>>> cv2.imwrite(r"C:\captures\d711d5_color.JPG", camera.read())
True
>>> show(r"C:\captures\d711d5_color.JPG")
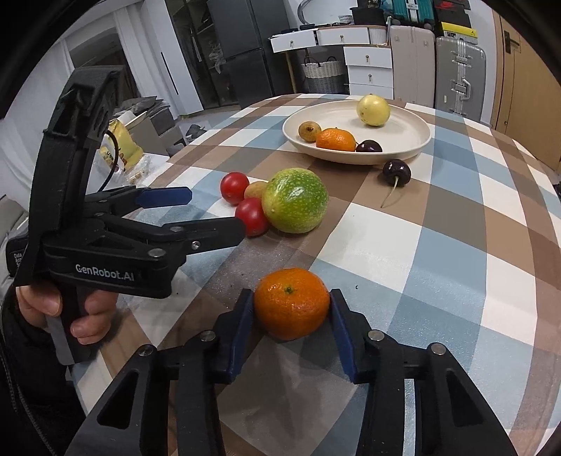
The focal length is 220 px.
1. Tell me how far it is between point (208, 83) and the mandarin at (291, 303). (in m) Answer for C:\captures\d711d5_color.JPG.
around 3.412 m
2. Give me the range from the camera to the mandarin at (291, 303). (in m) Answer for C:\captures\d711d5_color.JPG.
around 0.109 m
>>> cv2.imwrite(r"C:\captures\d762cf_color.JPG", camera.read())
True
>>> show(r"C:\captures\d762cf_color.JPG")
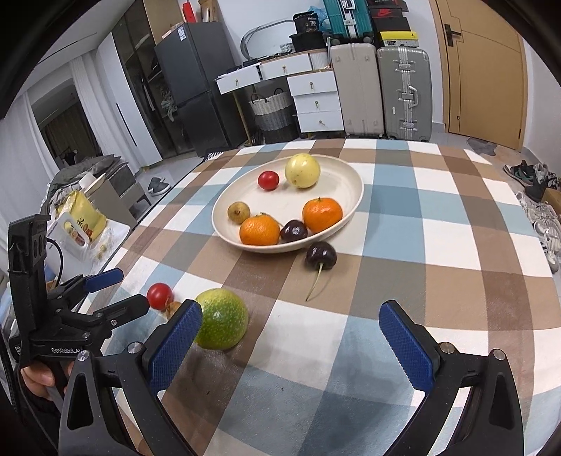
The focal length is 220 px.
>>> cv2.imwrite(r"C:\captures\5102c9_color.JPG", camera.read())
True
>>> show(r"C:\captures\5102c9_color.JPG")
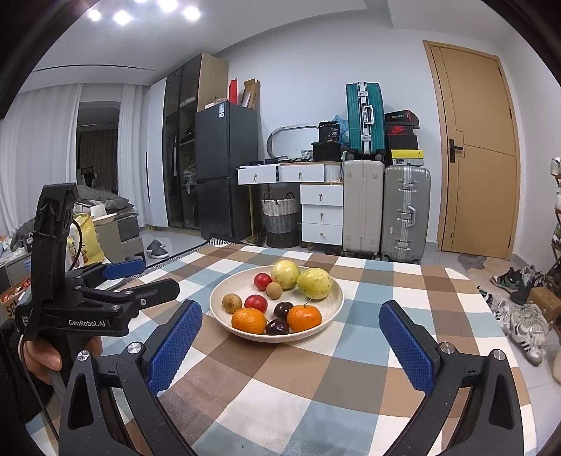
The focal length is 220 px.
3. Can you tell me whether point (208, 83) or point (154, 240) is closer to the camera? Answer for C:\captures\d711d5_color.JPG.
point (154, 240)
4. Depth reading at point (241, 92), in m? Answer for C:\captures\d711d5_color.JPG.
around 2.056 m
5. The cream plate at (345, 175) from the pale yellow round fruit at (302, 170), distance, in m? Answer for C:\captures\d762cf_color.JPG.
around 0.070 m
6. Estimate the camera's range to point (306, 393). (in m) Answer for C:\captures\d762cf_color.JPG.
around 0.145 m
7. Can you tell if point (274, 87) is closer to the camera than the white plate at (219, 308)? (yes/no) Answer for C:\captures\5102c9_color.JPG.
no
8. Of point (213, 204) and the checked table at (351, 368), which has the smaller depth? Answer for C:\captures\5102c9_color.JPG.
the checked table at (351, 368)
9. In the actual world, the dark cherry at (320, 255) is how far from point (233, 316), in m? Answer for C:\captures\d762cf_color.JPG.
around 0.104 m
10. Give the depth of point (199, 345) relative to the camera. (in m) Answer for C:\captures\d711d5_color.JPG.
around 0.072 m
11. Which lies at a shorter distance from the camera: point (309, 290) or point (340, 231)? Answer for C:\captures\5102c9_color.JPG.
point (309, 290)
